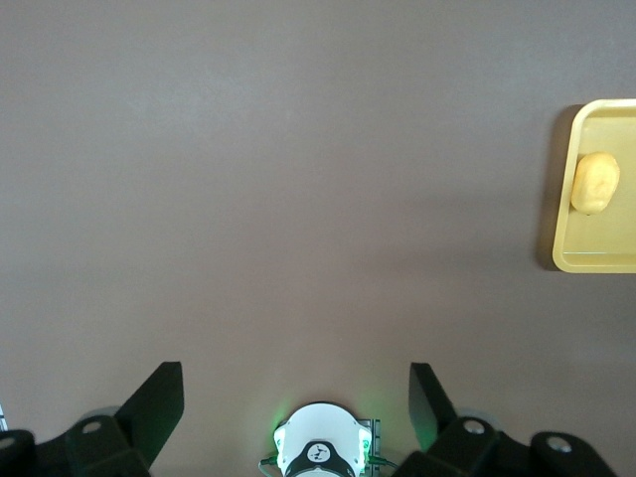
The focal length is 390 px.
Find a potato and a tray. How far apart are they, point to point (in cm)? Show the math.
Potato: pixel (597, 174), depth ~ 56.1 cm
Tray: pixel (592, 243), depth ~ 61.3 cm
Gap in the image plane ~ 10.7 cm
Depth gap = 61.3 - 56.1 = 5.2 cm
Straight-line distance = sqrt(gap in the image plane**2 + depth gap**2) = sqrt(10.7**2 + 5.2**2) = 11.9 cm
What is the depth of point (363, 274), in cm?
65.0
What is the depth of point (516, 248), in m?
0.62
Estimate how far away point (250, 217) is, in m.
0.64
